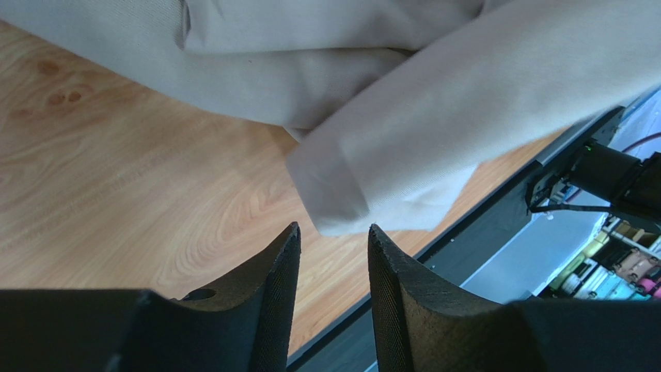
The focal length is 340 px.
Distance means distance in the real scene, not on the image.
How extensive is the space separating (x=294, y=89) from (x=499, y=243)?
0.42 m

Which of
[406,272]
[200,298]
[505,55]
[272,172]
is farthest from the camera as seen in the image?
[272,172]

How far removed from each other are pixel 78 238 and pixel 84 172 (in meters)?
0.03

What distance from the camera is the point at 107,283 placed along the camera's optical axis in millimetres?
167

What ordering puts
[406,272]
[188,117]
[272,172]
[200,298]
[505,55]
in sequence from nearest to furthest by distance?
[200,298] → [406,272] → [505,55] → [188,117] → [272,172]

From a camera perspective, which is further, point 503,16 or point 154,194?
point 154,194

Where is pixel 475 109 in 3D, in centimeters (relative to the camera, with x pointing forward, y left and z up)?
(12.9, -5.4, 3.1)

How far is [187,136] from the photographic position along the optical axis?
0.15 metres

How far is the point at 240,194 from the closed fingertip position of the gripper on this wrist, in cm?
6.6

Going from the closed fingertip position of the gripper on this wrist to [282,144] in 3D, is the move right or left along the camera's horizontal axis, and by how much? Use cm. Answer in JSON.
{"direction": "left", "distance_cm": 2.8}

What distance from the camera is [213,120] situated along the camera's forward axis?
0.16m

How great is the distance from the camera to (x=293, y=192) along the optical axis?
20.8 centimetres

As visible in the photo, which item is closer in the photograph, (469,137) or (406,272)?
(406,272)

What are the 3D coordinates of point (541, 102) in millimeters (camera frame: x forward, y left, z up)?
(125, -78, 33)

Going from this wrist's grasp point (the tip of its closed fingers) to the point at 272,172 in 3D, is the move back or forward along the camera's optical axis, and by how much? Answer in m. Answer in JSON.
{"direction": "forward", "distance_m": 0.042}

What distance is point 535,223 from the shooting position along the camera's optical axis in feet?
1.69

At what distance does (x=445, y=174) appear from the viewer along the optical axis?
142 millimetres

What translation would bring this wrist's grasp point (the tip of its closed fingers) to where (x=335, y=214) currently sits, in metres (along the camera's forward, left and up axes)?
(0.009, -0.001, 0.007)

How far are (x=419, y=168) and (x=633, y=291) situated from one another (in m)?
4.23

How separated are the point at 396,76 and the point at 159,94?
99 millimetres

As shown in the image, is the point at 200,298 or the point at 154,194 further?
the point at 154,194

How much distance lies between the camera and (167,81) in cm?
12.2

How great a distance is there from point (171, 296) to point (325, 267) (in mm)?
114

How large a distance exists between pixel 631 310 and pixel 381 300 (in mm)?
76

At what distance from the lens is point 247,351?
6.1 cm

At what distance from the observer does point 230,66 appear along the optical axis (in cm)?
13.2

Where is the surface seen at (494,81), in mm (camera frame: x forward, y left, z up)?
(125, -60, 40)
